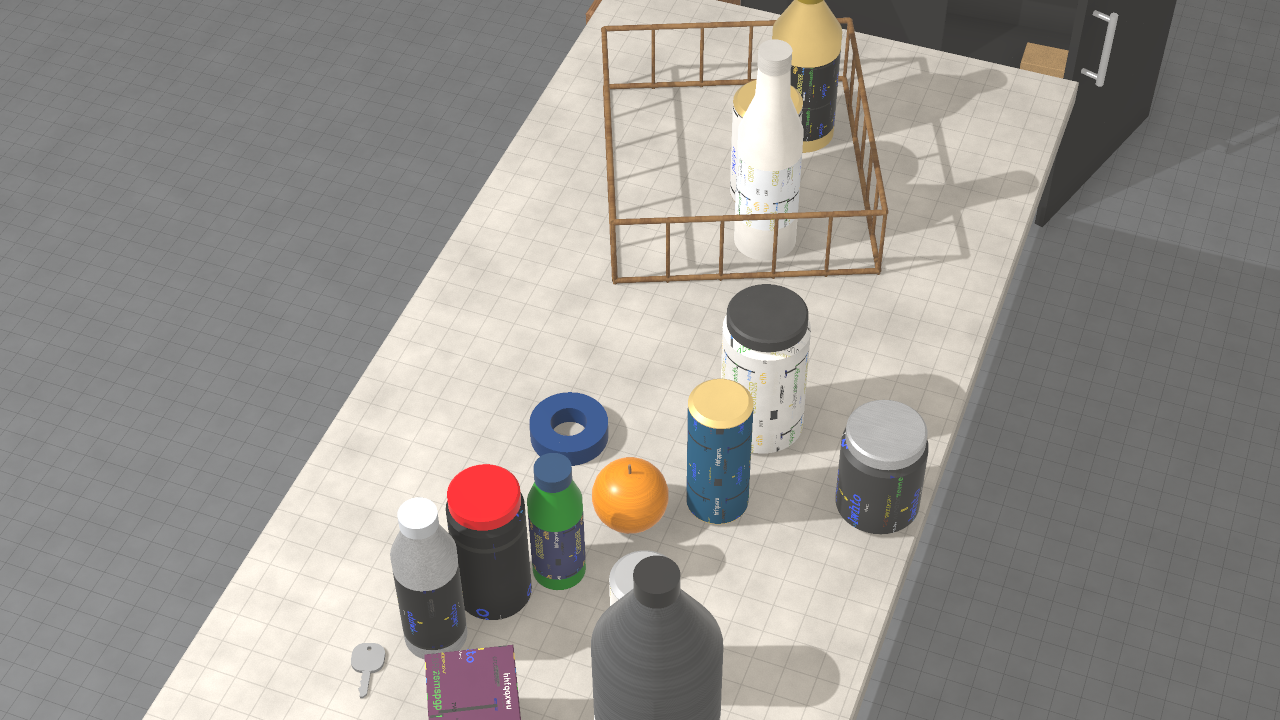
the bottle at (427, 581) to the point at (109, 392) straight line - 144 cm
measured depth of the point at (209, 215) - 302 cm
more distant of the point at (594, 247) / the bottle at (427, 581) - the point at (594, 247)
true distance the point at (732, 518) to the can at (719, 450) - 9 cm
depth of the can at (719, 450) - 156 cm
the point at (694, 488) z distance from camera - 161 cm
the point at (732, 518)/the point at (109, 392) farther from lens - the point at (109, 392)
